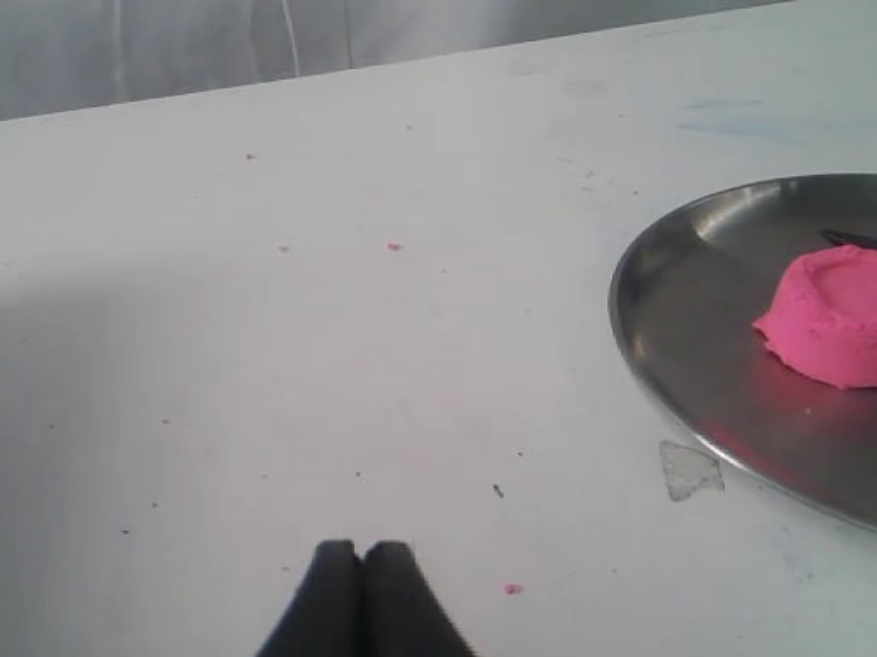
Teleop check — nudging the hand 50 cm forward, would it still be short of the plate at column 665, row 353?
No.
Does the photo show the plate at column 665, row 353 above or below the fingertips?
In the photo, the plate at column 665, row 353 is above the fingertips.
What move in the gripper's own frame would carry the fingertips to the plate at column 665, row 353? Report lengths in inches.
You'd move 5.4 in to the right, 2.0 in down and 10.1 in forward.
